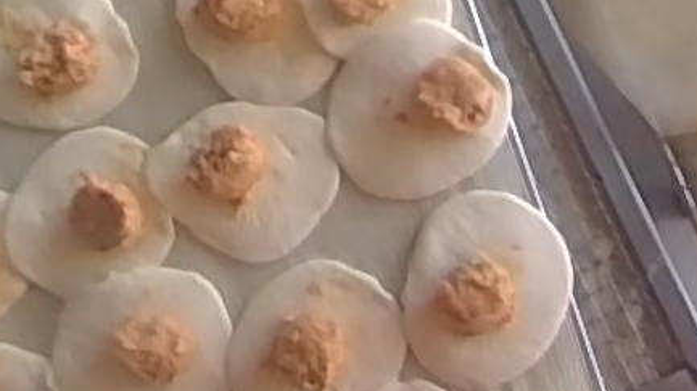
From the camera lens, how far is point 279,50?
0.60 m

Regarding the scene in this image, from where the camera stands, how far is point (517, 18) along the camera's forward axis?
0.61 m

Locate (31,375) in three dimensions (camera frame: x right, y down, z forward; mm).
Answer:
(-177, 101, 623)

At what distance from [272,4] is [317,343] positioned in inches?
7.34

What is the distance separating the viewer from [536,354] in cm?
58.9

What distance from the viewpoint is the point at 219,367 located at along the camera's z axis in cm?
61.3

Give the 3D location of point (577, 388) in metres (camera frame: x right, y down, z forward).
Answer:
(0.125, 0.106, 0.588)

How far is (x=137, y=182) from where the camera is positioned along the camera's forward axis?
621 mm

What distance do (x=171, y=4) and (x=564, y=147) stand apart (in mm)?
236

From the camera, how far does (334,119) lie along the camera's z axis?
1.994 feet

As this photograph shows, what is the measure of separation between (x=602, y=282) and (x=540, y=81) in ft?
0.39

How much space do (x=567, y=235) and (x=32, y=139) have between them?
12.20 inches

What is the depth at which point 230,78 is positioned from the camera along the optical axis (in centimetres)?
61.2

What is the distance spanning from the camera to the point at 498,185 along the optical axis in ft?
1.98

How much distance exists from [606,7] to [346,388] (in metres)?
0.26

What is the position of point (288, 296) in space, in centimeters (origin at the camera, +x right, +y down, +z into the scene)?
(-3.3, 5.6, 60.8)

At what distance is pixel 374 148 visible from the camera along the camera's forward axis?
60.5 cm

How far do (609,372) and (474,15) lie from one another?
21.3 centimetres
